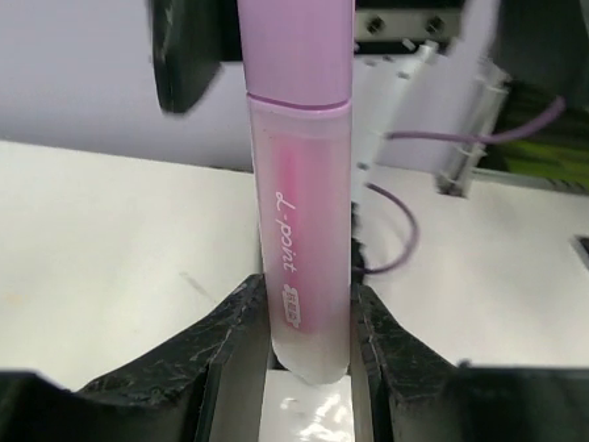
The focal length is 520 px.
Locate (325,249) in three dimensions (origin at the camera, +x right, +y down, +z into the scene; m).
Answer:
(0.007, 0.006, 0.116)

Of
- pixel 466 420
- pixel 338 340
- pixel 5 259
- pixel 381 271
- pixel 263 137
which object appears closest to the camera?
pixel 466 420

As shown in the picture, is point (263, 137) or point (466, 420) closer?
point (466, 420)

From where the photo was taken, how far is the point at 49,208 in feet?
2.14

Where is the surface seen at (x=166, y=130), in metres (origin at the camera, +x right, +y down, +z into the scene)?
(-0.187, -0.132, 0.776)

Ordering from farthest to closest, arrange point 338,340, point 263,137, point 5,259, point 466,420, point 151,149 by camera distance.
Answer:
1. point 151,149
2. point 5,259
3. point 338,340
4. point 263,137
5. point 466,420

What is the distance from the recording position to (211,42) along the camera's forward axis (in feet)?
0.42

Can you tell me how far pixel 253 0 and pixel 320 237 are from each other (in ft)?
0.16

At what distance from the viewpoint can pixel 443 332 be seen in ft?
1.97

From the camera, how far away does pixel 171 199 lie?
0.70 m

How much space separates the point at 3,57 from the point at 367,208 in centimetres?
52.9

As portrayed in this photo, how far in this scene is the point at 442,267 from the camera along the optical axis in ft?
2.25

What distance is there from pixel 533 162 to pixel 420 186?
2.10 m

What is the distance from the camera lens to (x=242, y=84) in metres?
0.73

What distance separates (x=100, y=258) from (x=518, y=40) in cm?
55.6

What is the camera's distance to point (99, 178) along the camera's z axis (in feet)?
2.34

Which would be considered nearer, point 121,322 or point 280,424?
point 280,424

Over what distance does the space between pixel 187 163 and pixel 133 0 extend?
0.24 m

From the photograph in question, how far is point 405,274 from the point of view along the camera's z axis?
0.67m

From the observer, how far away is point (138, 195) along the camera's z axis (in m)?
0.70

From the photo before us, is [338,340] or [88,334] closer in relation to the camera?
[338,340]

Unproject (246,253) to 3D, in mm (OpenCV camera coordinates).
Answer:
(-59, 40, 648)

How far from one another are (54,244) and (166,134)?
0.808ft
